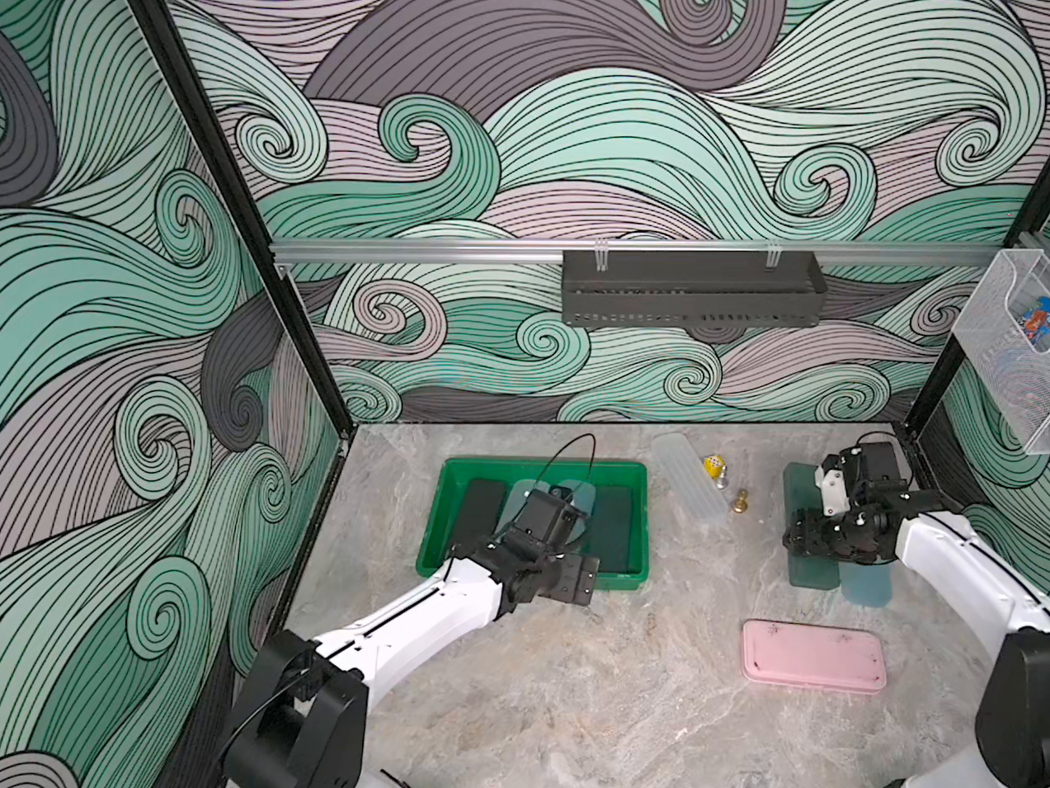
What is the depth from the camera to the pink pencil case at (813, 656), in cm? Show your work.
True span ~ 21.2 cm
Edges: (740, 649), (886, 664)
Span in the image = sqrt((886 - 740)**2 + (664 - 649)**2) = 147 px
Focal length ~ 600 px
Distance = focal length * true span / span in the image = 600 * 21.2 / 147 = 86.5 cm
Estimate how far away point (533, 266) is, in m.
1.018
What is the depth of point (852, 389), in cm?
122.0
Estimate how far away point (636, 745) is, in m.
0.836
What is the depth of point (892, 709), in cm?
86.7
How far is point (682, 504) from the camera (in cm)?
109.7
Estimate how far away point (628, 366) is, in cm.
117.9
